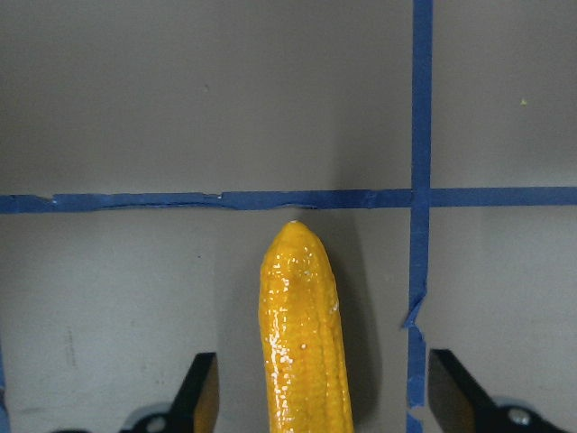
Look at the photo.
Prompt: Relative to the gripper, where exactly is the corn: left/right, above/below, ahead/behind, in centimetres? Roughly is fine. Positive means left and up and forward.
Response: +0, +0, +4

